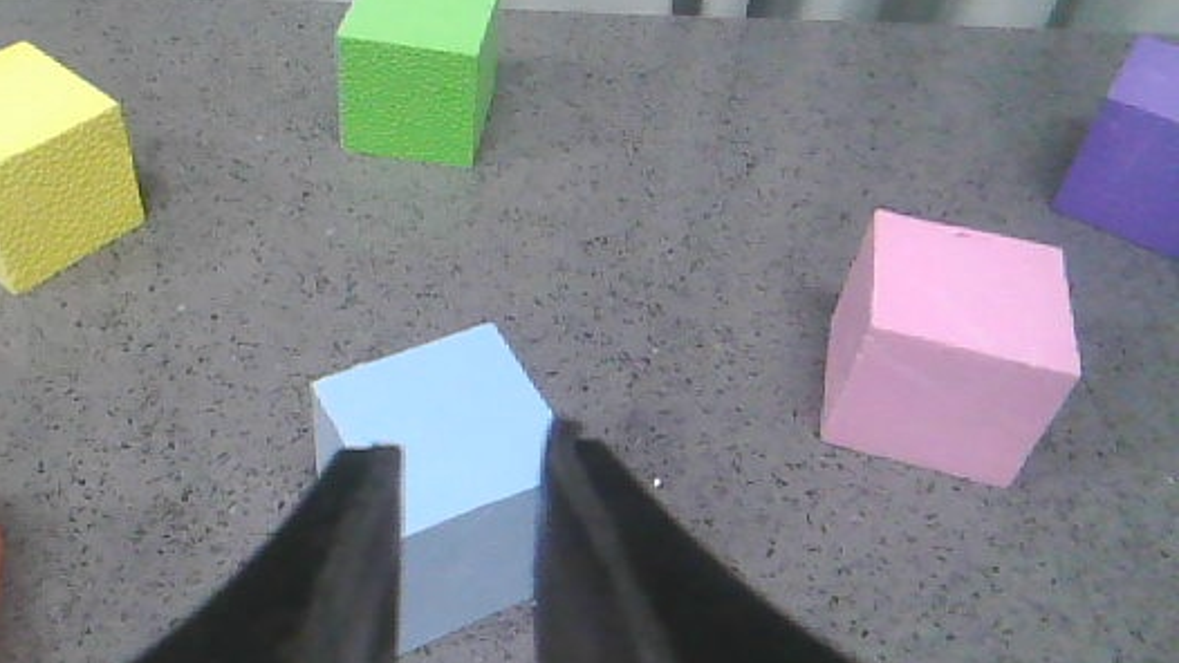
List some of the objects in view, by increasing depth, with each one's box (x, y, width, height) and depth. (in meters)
- light blue cube: [312, 323, 239, 329]; 0.310 m
- pink cube: [820, 211, 260, 275]; 0.344 m
- purple cube: [1053, 38, 126, 220]; 0.460 m

